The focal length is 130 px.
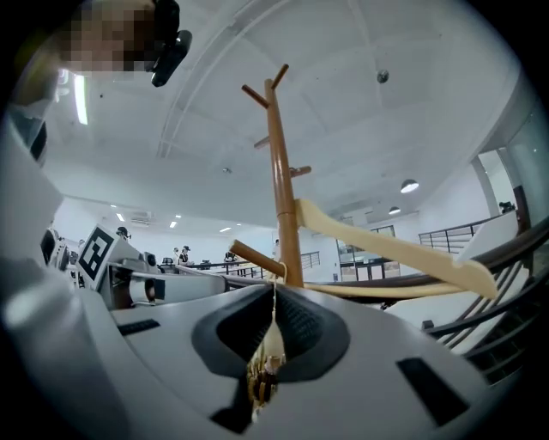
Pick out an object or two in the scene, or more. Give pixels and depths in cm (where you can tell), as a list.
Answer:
- peg (253, 258): 15.7 cm
- umbrella (263, 366)

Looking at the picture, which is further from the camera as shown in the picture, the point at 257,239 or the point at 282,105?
the point at 257,239

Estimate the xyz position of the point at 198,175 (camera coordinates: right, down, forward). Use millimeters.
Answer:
(-1954, -1094, 2859)

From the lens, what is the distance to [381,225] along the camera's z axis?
17.322 ft

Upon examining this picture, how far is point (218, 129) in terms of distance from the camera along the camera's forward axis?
2138mm

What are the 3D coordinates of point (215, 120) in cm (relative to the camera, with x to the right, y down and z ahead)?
(-114.4, -185.4, 194.8)

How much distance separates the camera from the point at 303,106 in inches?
76.62

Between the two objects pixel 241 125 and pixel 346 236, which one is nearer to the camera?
pixel 346 236

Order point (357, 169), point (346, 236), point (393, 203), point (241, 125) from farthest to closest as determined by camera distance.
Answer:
point (393, 203) > point (357, 169) > point (241, 125) > point (346, 236)

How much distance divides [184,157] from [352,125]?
3945mm

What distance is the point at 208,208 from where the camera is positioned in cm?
302.3

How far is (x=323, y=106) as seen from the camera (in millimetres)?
1927

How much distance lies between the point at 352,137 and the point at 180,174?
4.215 meters

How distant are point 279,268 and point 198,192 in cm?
339.0

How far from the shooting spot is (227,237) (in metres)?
4.931

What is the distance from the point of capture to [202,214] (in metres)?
2.918

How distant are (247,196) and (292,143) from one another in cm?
196.7

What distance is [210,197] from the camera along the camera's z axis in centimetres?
307.1
